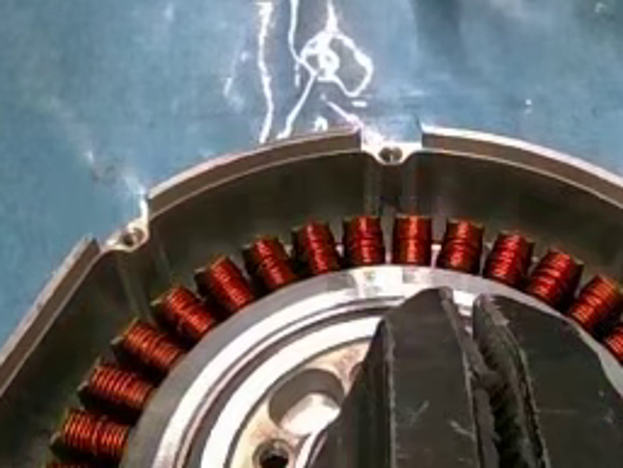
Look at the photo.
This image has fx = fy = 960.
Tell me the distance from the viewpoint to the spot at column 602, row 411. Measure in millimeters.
73
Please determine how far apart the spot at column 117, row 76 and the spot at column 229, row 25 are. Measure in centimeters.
2.3
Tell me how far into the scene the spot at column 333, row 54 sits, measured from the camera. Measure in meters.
0.172
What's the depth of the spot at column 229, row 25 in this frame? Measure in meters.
0.176
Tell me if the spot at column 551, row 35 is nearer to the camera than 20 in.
yes
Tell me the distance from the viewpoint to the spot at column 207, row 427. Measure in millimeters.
106
